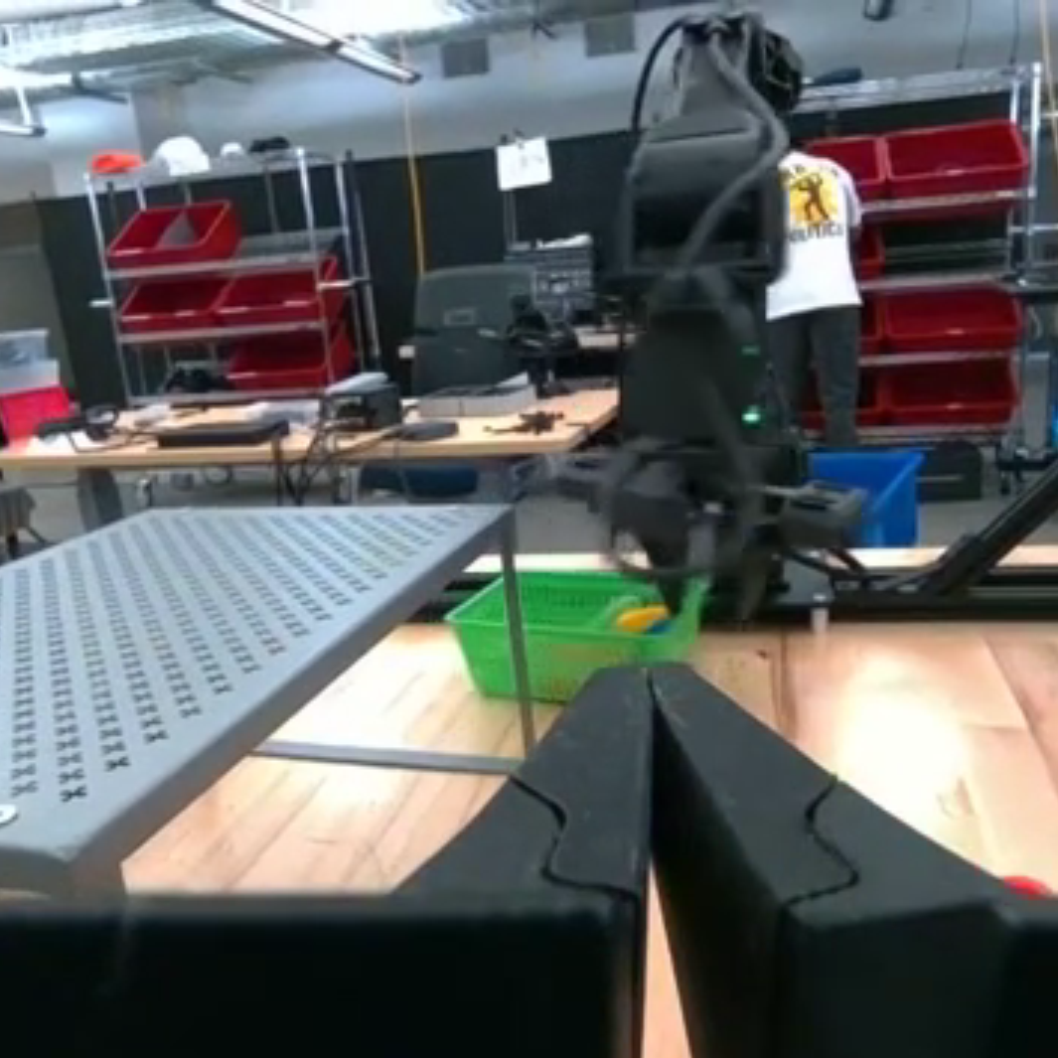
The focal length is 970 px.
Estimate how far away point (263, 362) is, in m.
4.487
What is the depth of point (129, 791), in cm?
24.6
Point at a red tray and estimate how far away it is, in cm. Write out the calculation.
Location: (964, 317)
Endpoints: (884, 325), (1021, 316)
Size in pixels = sqrt((1021 - 884)^2 + (325 - 316)^2) = 137 px
Actual size ≈ 47.2 cm
Distance = focal length * actual size / size in pixels = 970 * 47.2 / 137 = 334.2 cm
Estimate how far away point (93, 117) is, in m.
4.581
